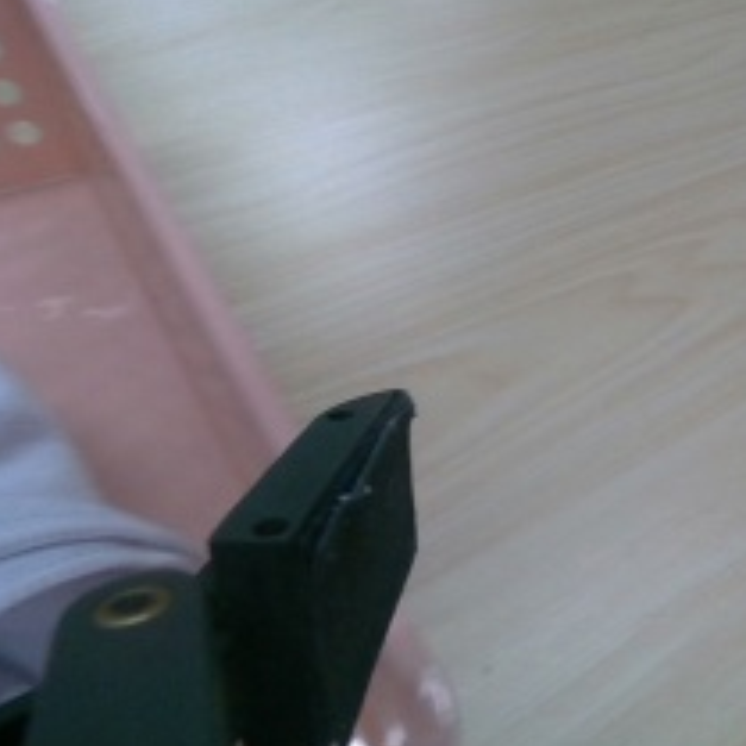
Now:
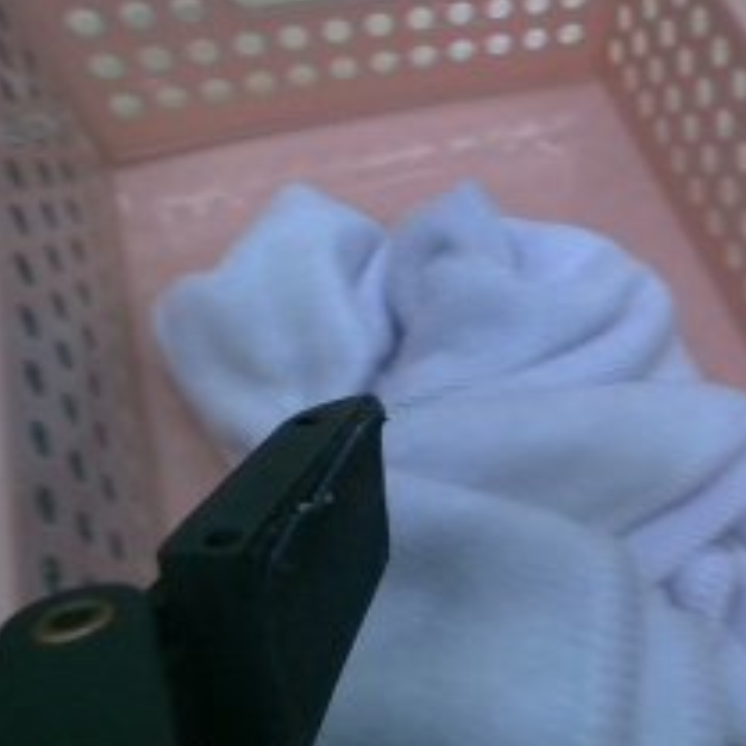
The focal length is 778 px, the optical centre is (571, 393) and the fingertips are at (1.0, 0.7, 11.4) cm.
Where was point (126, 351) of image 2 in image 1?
out of view
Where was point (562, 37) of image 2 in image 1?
[16, 139]
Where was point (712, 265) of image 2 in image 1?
[180, 356]
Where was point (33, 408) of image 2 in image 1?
out of view
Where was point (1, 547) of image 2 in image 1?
out of view
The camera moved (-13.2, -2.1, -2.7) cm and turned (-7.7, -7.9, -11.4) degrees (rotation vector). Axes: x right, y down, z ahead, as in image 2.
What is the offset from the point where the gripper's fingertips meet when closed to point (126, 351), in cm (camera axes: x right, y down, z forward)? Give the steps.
Match in image 1: out of view, so can't triangulate
Estimated depth ~ 23.7 cm
Right of the camera = (x - centre x) * depth / focal length = (126 - 571) * 23.7 / 778 = -13.6 cm
Down from the camera = (y - centre y) * depth / focal length = (351 - 393) * 23.7 / 778 = -1.3 cm
Offset = (right, down, depth) - fingertips = (-13.6, -1.3, 23.7) - (1.0, 0.7, 11.4) = (-14.6, -2.0, 12.3) cm
Would the fingertips close on that exact spot? no
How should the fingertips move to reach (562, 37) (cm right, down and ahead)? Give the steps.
Match in image 1: (16, 139)
Lens distortion: small
Without the rotation = (16, 139) rotated by (7.7, 7.9, 11.4) degrees = (204, -51)
Disparity in x = 204 - 562 = -358 px
Pixels from centre = 204 - 571 = -367 px
Depth = (focal length * move right - pixels from centre * move ahead) / disparity = (778 * (-13.2) - (-367) * (-2.7)) / (-358) = (-10269.6 - 990.9) / (-358) = -11260.5 / (-358) = 31.5 cm
Right of the camera = (x - centre x) * depth / focal length = (562 - 571) * 31.5 / 778 = -0.4 cm
Down from the camera = (y - centre y) * depth / focal length = (37 - 393) * 31.5 / 778 = -14.4 cm
Offset = (right, down, depth) - fingertips = (-0.4, -14.4, 31.5) - (1.0, 0.7, 11.4) = (-1.4, -15.1, 20.1) cm
Would the fingertips close on that exact spot? no
